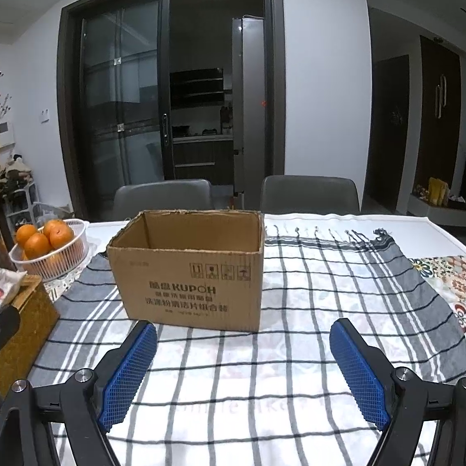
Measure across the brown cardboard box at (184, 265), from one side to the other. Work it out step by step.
Real size: about 20.6 cm
Edges: (181, 326), (187, 210)
Apparent size = sqrt((187 - 181)^2 + (326 - 210)^2) = 116 px
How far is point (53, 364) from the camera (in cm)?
30.7
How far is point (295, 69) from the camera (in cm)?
120.6
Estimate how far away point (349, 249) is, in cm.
61.6
